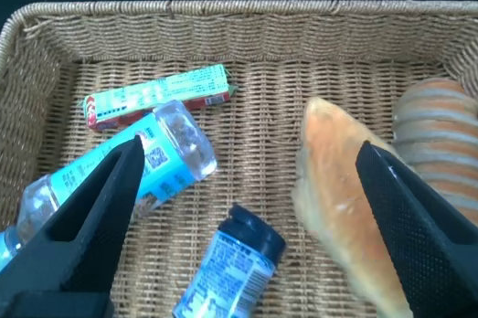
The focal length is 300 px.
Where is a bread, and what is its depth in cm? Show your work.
Location: (333, 207)
Opposite edges: (335, 105), (356, 292)
Span in pixels = √((356 − 335)² + (292 − 105)²) = 188 px
Real span ≈ 12.5 cm
Distance from the camera = focal length × real span / span in pixels = 300 × 12.5 / 188 = 19.9 cm
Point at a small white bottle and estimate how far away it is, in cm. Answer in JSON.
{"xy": [180, 157], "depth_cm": 20.2}
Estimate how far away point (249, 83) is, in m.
0.28
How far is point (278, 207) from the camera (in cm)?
24.8
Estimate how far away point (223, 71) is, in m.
0.26
